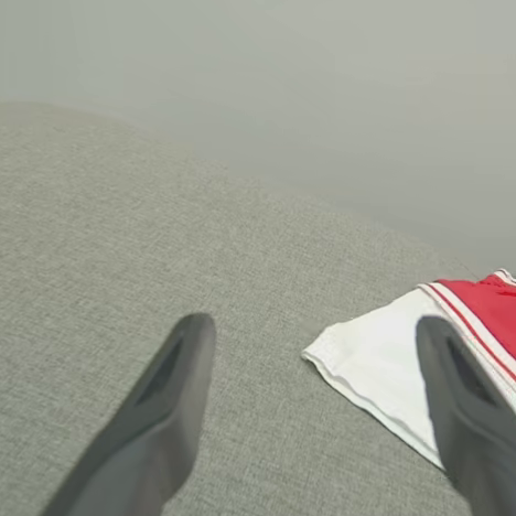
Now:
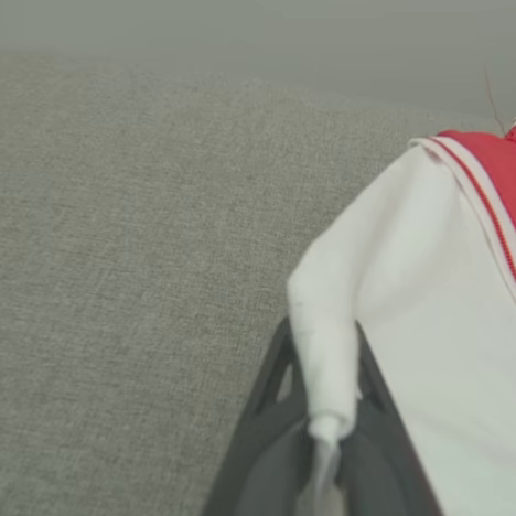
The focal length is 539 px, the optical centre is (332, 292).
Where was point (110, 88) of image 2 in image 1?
[175, 152]
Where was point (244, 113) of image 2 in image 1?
[259, 186]
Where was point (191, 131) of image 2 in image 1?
[224, 186]
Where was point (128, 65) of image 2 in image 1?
[188, 144]
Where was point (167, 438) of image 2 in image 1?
[187, 312]
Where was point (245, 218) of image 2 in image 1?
[250, 234]
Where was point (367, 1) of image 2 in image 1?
[356, 156]
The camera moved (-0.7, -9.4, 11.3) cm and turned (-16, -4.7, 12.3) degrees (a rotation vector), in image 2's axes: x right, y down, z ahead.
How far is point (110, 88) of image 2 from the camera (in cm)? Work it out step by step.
In image 1: (175, 152)
Lens distortion: small
Without the rotation = (175, 152) rotated by (16, 4.7, -12.3) degrees = (162, 18)
Shift in y = 18 - 88 = -70 px
Pixels from centre = 18 - 292 = -274 px
Depth = (focal length · move down - pixels from centre · move ahead) / shift = (539 · (-9.4) - (-274) · 11.3) / (-70) = (-5066.6 - (-3096.2)) / (-70) = -1970.4 / (-70) = 28.1 cm
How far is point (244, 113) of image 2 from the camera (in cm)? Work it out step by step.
In image 1: (259, 186)
Lens distortion: small
Without the rotation = (259, 186) rotated by (16, 4.7, -12.3) degrees = (259, 35)
Shift in y = 35 - 113 = -78 px
Pixels from centre = 35 - 292 = -257 px
Depth = (focal length · move down - pixels from centre · move ahead) / shift = (539 · (-9.4) - (-257) · 11.3) / (-78) = (-5066.6 - (-2904.1)) / (-78) = -2162.5 / (-78) = 27.7 cm
